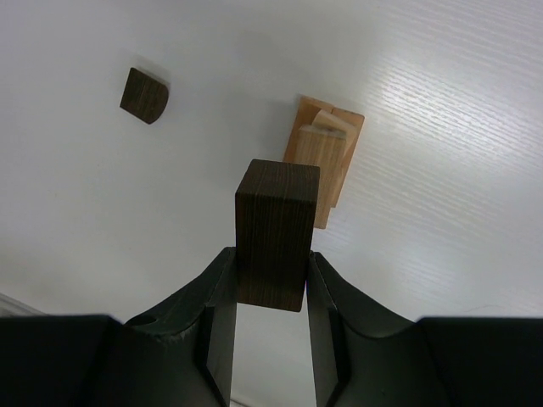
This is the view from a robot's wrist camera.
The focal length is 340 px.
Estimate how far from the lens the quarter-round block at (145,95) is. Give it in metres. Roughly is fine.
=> 0.26
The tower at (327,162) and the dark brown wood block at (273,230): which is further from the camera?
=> tower
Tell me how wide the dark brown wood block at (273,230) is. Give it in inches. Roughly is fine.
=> 1
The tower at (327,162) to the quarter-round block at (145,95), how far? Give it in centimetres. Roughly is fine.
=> 16
